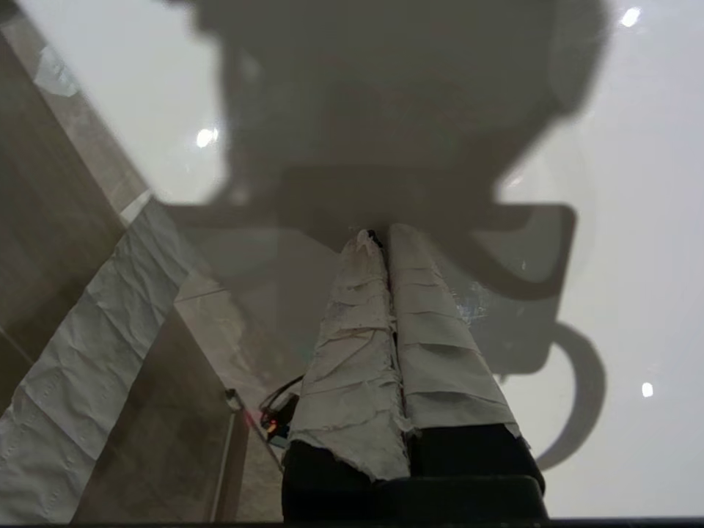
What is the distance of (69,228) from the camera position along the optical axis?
0.60 metres

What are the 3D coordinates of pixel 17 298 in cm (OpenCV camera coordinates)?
(-35.7, 3.6, 49.3)

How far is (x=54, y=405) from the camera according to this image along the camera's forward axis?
0.40 m

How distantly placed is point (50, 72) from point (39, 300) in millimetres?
301

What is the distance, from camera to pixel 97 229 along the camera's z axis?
66.1 centimetres

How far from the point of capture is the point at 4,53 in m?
0.56

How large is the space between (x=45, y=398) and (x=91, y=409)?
0.166ft

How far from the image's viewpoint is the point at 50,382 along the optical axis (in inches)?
16.06

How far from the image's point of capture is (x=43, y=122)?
1.973 ft

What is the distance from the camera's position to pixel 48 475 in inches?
14.43

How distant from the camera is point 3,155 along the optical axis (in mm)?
521

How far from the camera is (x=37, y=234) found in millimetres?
545

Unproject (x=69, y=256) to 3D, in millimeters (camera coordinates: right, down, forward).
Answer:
(-359, -10, 591)

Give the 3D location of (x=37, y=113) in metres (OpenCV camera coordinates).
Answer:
(-0.403, -0.193, 0.594)
